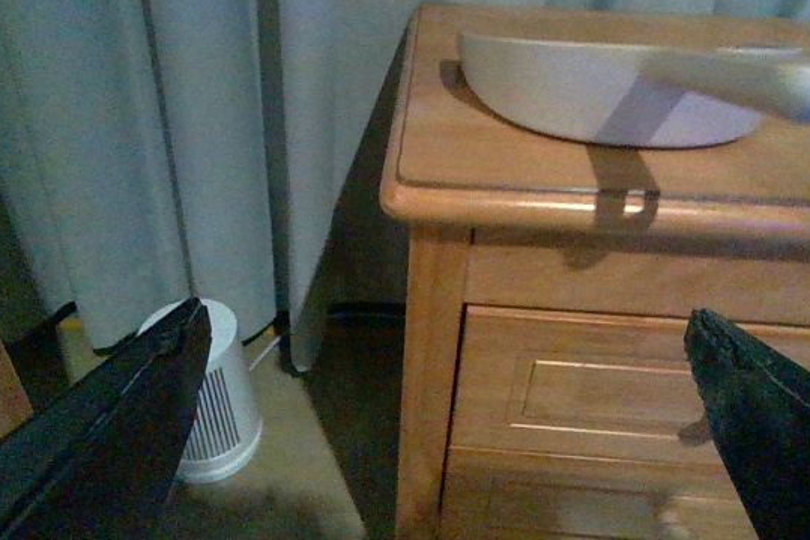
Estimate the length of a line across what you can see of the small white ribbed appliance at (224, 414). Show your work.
Physical size ~ 18.8 cm
Edges: (215, 480), (237, 329)
Size in pixels = sqrt((237 - 215)**2 + (480 - 329)**2) = 153 px
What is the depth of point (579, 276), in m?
0.349
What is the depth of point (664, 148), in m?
0.358
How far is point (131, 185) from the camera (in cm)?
70.3
